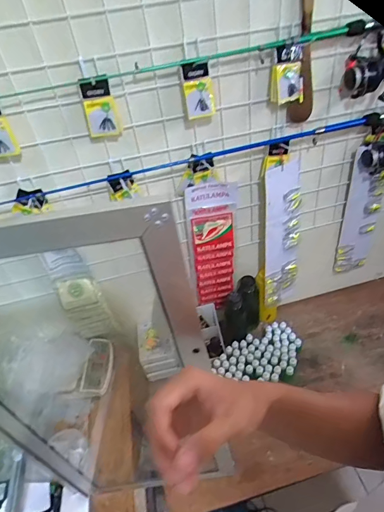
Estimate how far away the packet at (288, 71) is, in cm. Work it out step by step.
Endpoints: (285, 44), (286, 103)
Actual span ≈ 11.1 cm
Span in the image = √((286 − 285)² + (103 − 44)²) = 59 px
Focal length ≈ 370 px
Distance from the camera = focal length × actual span / span in the image = 370 × 11.1 / 59 = 69.6 cm
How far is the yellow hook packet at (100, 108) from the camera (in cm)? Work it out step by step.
Endpoints: (94, 79), (107, 137)
Actual span ≈ 10.4 cm
Span in the image = √((107 − 94)² + (137 − 79)²) = 59 px
Distance from the camera = focal length × actual span / span in the image = 370 × 10.4 / 59 = 65.2 cm
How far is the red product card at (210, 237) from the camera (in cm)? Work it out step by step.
Endpoints: (215, 181), (215, 307)
Actual span ≈ 31.5 cm
Span in the image = 307 − 181 = 126 px
Distance from the camera = focal length × actual span / span in the image = 370 × 31.5 / 126 = 92.5 cm
